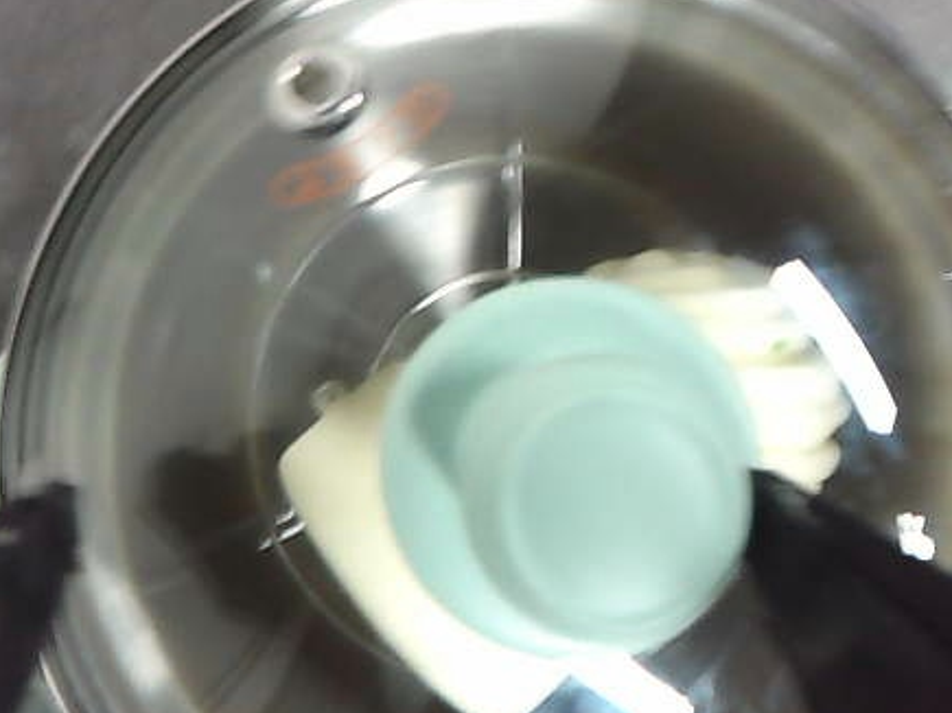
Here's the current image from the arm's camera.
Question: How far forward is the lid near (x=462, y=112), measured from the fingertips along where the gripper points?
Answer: 2.2 inches or so.

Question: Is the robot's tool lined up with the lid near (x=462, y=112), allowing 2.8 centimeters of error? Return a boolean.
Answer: false

